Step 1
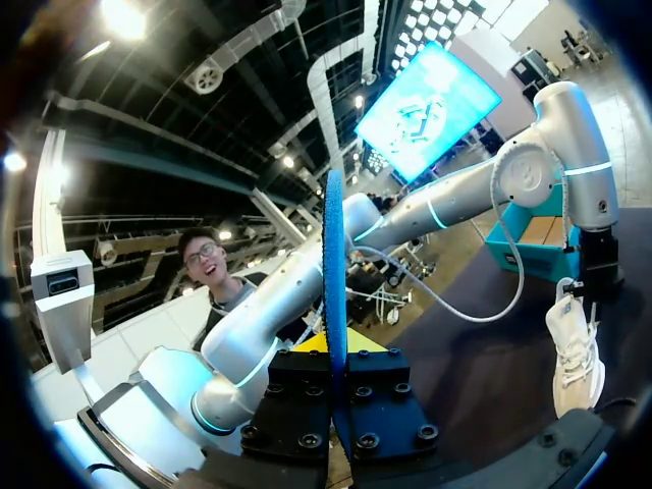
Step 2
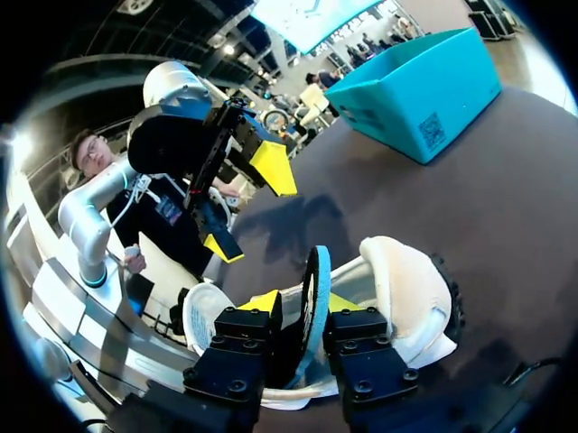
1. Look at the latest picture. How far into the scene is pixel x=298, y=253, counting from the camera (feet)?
About 1.1 feet.
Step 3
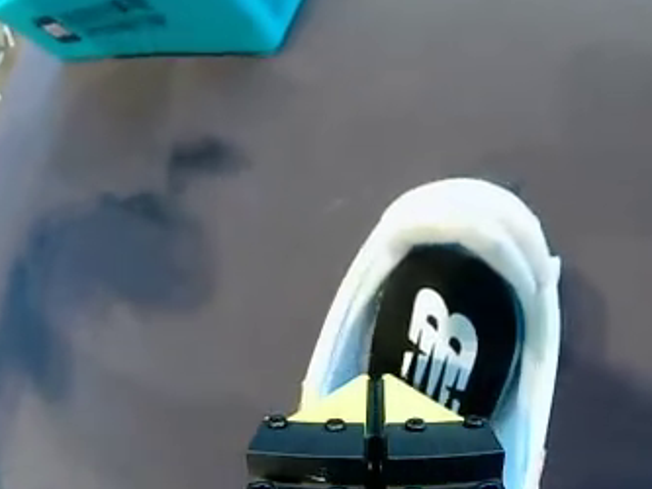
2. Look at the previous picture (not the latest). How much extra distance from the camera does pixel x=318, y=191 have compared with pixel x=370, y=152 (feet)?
0.2 feet, approximately.
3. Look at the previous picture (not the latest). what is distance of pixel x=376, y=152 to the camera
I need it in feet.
Approximately 1.2 feet.
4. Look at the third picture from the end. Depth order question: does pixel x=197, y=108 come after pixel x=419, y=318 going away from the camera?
yes
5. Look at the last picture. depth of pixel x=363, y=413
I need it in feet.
Close to 0.3 feet.
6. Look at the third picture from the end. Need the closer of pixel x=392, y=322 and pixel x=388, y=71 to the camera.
It looks like pixel x=392, y=322 is nearer.
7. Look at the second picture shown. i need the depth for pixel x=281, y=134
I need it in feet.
Looks like 8.9 feet.
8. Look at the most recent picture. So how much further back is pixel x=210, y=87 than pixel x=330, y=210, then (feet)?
The gap is 0.2 feet.
